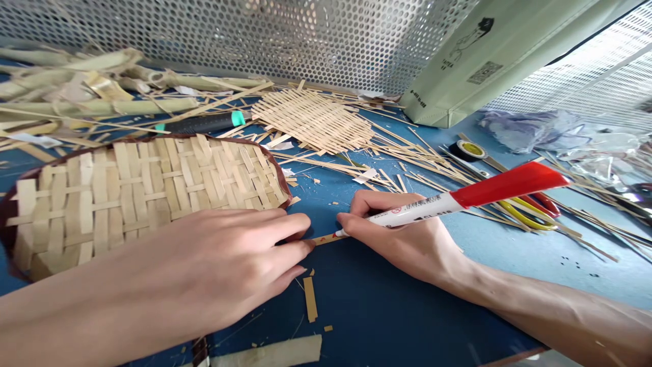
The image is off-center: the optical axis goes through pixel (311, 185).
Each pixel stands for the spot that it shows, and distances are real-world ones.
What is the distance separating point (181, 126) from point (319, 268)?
0.289 meters

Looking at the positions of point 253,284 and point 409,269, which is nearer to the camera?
point 253,284

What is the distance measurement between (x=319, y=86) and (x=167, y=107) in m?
0.311

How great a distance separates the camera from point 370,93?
1.340 ft

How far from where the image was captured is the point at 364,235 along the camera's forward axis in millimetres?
132

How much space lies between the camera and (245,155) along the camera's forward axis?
209 mm

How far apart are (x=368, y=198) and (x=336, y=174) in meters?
0.100

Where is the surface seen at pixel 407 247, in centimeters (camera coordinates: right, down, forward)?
(7.4, 6.4, 12.4)

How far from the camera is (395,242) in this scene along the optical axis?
0.126 m

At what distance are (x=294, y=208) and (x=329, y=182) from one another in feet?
0.235

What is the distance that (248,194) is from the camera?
7.33 inches

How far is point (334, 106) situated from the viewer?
335 mm

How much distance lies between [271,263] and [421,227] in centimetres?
11.8

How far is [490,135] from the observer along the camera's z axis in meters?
0.414

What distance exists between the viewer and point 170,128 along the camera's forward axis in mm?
212

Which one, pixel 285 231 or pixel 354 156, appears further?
pixel 354 156

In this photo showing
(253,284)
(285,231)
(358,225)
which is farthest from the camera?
(358,225)

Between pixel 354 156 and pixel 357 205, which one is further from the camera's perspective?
pixel 354 156

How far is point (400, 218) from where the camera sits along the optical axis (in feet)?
0.412

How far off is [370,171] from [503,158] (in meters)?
0.383

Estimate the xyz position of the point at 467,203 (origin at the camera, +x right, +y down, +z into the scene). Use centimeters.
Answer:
(9.5, 1.6, 9.7)

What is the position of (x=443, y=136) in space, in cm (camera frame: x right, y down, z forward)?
(31.1, -14.9, 37.8)

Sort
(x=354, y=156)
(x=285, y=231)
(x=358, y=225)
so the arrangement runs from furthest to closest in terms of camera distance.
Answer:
1. (x=354, y=156)
2. (x=358, y=225)
3. (x=285, y=231)
